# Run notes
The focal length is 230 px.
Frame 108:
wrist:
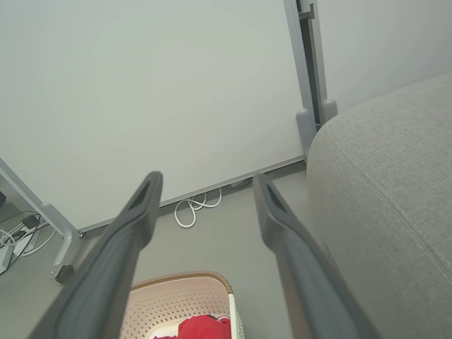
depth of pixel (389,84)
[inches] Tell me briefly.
Depth: 27.6 in.
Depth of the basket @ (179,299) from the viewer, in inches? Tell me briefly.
Maybe 20.3 in.
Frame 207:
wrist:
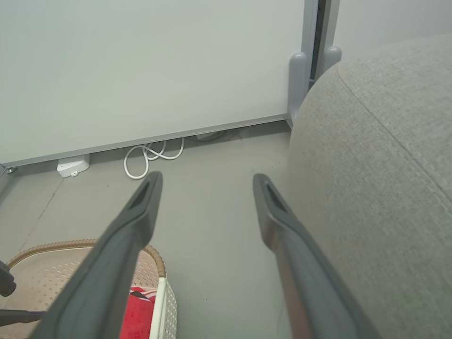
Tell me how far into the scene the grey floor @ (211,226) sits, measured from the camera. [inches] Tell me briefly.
Estimated at 21.0 in.
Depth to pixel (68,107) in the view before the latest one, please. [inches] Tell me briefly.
Estimated at 24.7 in.
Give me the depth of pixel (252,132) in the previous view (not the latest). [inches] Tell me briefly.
Close to 29.0 in.
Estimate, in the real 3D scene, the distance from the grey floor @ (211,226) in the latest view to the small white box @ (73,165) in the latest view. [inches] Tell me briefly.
Around 20.3 in, point to point.
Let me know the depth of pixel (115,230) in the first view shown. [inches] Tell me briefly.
Roughly 2.8 in from the viewpoint.
